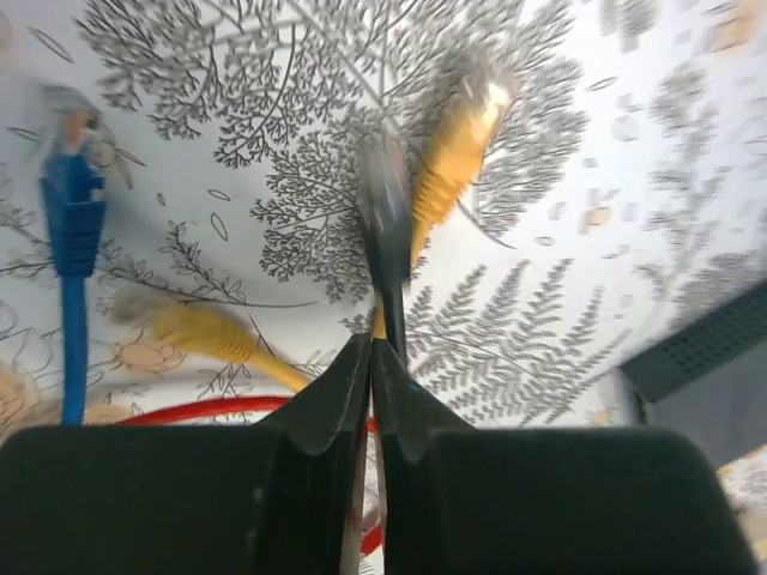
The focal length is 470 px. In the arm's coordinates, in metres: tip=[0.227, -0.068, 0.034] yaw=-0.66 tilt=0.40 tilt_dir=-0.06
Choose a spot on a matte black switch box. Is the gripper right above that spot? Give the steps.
Matte black switch box: pixel (699, 383)
Going straight down, the gripper lands at: (351, 309)
Gap right in the image: about 0.164 m
Gap up in the image: about -0.066 m
Image right, in the arm's axes = (cos(yaw), sin(yaw)) = (cos(-0.66), sin(-0.66)) = (0.790, -0.613)
Image up, in the arm's axes = (-sin(yaw), cos(yaw)) = (0.613, 0.790)
Move = gap right * image right + gap up * image up = 0.164 * (0.790, -0.613) + (-0.066) * (0.613, 0.790) = (0.089, -0.153) m
Goal = tip + move = (0.227, -0.068) + (0.089, -0.153) = (0.316, -0.221) m
Distance to move = sqrt(0.089^2 + (-0.153)^2) = 0.177 m
Lined up (within 0.02 m)? 0.177 >= 0.02, so no
